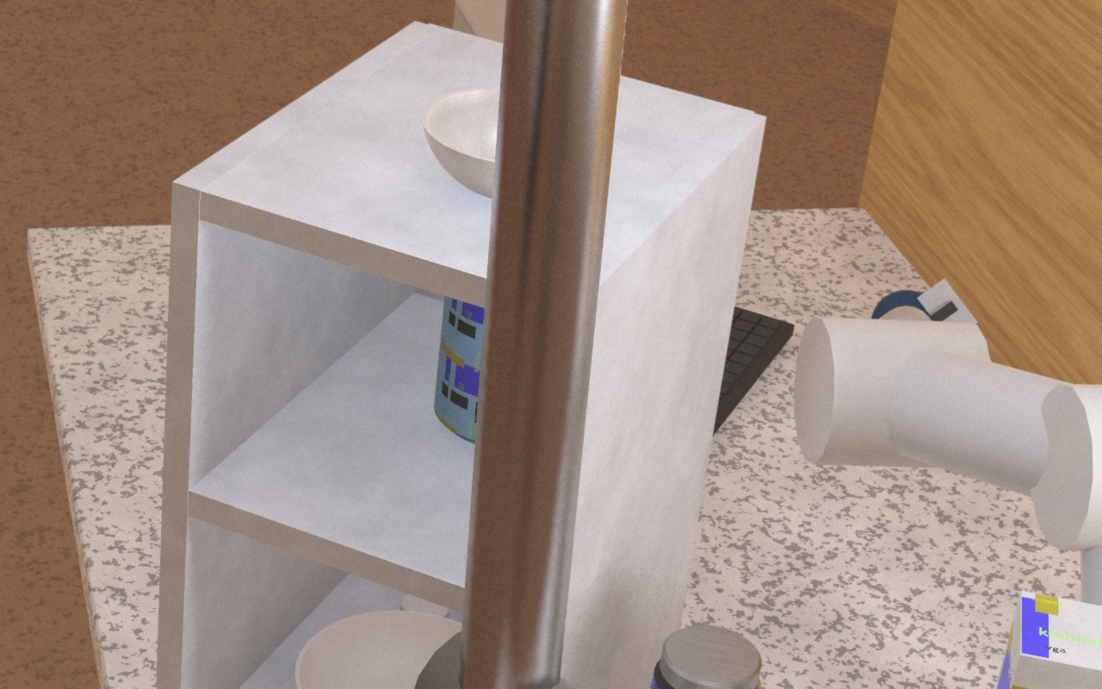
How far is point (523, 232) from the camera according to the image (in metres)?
1.079

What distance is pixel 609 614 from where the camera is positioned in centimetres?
144.7

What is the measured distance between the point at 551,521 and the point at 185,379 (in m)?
0.279

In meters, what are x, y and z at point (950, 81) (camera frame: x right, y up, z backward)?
(0.367, 0.241, -2.127)

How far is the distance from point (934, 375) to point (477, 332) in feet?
0.992

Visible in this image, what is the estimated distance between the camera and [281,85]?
441.3 cm

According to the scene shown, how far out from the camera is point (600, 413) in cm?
129.7

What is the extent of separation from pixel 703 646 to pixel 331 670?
27.0 cm

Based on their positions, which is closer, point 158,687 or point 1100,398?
point 1100,398

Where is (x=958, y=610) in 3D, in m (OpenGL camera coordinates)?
(0.304, -0.198, -1.727)

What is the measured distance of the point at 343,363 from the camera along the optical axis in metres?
1.519

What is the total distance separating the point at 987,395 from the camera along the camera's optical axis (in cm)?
144.6

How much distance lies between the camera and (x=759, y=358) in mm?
2000

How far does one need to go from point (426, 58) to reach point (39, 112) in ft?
9.382

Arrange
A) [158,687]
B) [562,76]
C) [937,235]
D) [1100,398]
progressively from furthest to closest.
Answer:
[937,235], [158,687], [1100,398], [562,76]

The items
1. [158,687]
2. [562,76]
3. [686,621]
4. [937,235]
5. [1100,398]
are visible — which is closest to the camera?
[562,76]

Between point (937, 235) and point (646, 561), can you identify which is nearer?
point (646, 561)

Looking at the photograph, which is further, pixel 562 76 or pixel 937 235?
pixel 937 235

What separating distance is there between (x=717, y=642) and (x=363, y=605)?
313 mm

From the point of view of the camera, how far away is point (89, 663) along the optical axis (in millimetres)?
2837

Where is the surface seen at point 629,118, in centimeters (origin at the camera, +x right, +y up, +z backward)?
(4.8, 13.9, -142.4)

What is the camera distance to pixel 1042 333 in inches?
77.99

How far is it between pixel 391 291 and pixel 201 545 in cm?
25.0
